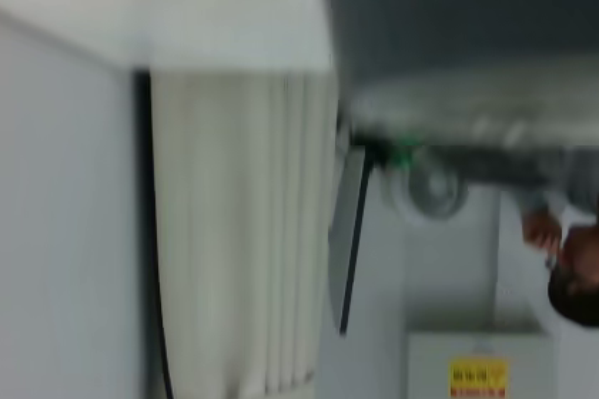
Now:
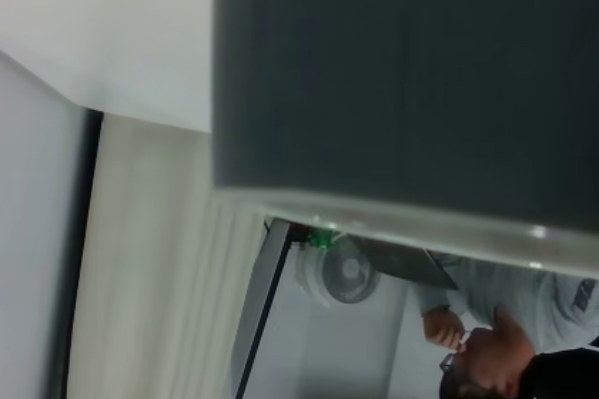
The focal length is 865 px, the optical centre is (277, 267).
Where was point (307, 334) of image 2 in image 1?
[403, 255]
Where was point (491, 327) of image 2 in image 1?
[595, 218]
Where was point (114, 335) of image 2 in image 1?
[202, 290]
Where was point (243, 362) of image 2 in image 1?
[341, 294]
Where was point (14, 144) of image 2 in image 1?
[67, 117]
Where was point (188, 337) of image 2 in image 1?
[276, 280]
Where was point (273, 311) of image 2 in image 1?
[365, 238]
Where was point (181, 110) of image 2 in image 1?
[226, 51]
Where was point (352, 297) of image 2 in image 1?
[444, 211]
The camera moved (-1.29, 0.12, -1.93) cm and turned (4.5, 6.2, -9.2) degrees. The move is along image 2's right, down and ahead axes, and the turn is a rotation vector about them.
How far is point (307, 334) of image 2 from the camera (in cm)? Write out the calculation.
Same point in image 1: (403, 255)
Lens distortion: small
Corrected for the turn = (403, 255) rotated by (-4.5, -6.2, 9.2) degrees = (304, 335)
Disparity in x = 304 - 307 = -3 px, too small to triangulate
Estimated depth ~ 320.7 cm
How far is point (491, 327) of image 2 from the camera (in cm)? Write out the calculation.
Same point in image 1: (595, 218)
Lens distortion: small
Corrected for the turn = (595, 218) rotated by (-4.5, -6.2, 9.2) degrees = (491, 329)
Disparity in y = 329 - 327 = 2 px, too small to triangulate
Estimated depth ~ 200.9 cm
